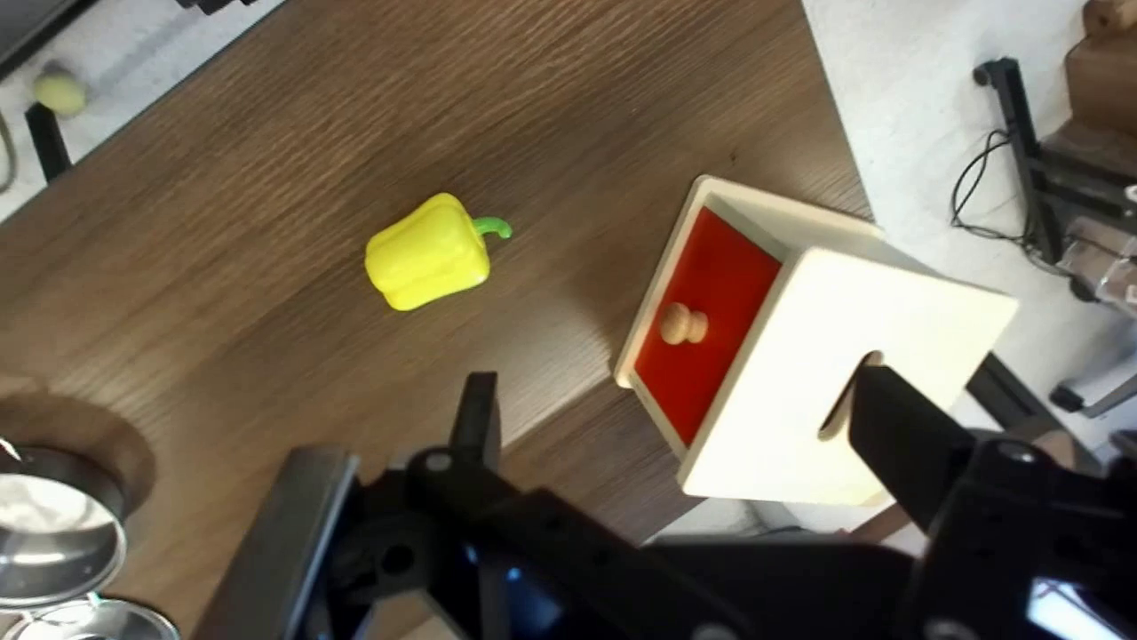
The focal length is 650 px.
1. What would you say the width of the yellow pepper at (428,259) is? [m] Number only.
0.046
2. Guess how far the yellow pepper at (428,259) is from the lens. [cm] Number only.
32.5
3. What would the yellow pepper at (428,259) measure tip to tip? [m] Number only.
0.067
